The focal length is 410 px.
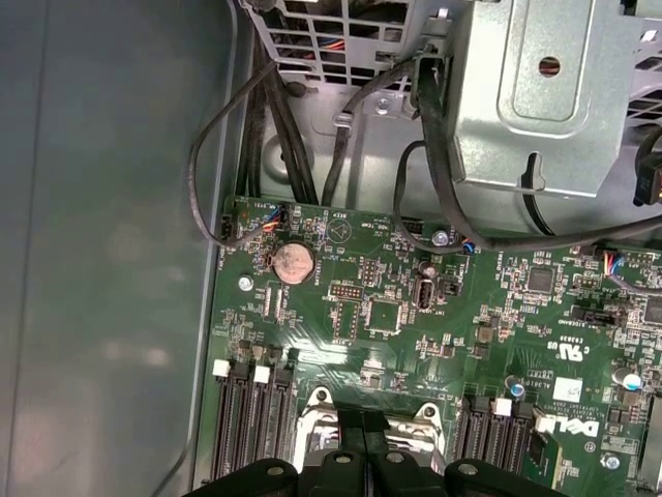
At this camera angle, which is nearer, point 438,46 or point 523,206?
point 438,46

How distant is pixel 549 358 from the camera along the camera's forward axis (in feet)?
0.667

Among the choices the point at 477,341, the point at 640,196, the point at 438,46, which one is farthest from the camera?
the point at 477,341

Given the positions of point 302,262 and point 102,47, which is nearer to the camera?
point 102,47

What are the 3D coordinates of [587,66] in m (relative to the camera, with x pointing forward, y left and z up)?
(0.117, -0.075, 0.054)

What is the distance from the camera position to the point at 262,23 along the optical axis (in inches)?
5.99

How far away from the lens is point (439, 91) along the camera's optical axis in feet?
0.445

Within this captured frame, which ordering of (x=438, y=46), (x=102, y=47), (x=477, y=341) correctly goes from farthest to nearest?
(x=477, y=341) → (x=438, y=46) → (x=102, y=47)

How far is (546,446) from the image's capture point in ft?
0.597

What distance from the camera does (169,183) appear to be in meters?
0.156

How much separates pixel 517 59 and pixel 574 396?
0.552 feet

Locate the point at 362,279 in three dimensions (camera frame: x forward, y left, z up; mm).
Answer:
(207, -17, -12)

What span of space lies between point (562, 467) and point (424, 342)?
9.5cm

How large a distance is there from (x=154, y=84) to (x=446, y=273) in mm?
151

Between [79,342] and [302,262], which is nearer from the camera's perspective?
[79,342]

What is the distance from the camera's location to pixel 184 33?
0.495 feet

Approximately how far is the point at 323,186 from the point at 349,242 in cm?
3.7

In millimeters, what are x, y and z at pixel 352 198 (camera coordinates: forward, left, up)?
(219, -12, 30)

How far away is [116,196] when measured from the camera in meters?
0.123

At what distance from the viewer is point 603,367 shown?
202 millimetres

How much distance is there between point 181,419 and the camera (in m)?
0.200

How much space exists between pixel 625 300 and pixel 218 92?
220 millimetres
